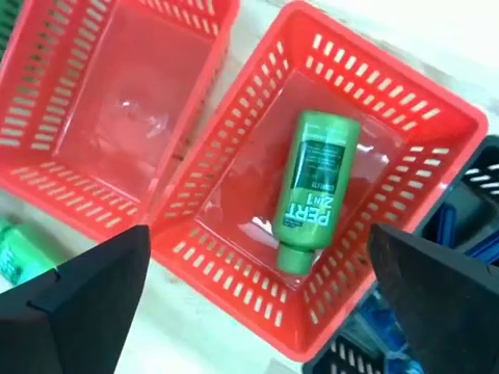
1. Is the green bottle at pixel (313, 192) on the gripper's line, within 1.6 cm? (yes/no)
no
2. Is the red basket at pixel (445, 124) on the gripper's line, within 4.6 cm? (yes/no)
no
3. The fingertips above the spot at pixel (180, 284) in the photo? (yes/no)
yes
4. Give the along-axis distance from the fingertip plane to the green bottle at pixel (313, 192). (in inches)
3.4 in
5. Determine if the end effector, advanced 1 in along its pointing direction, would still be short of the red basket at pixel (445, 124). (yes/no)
yes
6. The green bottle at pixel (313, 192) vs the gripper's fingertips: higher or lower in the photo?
higher
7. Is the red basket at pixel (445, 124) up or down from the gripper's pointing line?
up
